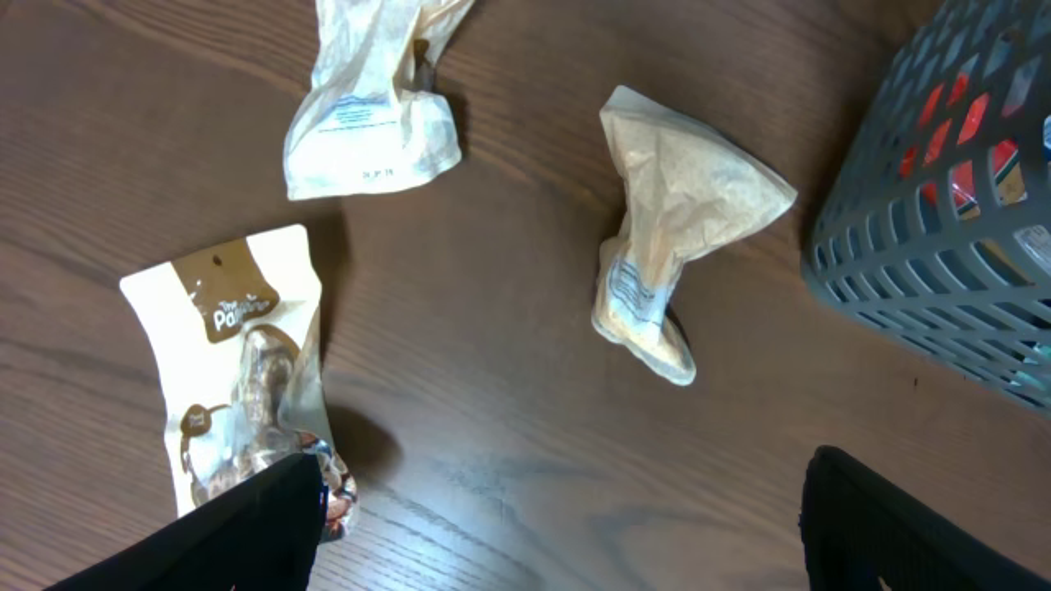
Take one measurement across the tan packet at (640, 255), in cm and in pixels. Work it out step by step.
Actual size: about 16.8 cm
Endpoints: (599, 330), (712, 129)
Size in the image = sqrt((712 - 599)^2 + (330 - 129)^2) = 231 px
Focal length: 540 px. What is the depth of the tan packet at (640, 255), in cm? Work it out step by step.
Distance from the camera = focal length * actual size / size in the image = 540 * 16.8 / 231 = 39.3 cm
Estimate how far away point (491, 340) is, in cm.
39.3
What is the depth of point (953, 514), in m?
0.38
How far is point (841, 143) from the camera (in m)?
0.42
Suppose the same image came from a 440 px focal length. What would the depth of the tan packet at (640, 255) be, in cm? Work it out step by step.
Distance from the camera = focal length * actual size / size in the image = 440 * 16.8 / 231 = 32.0 cm
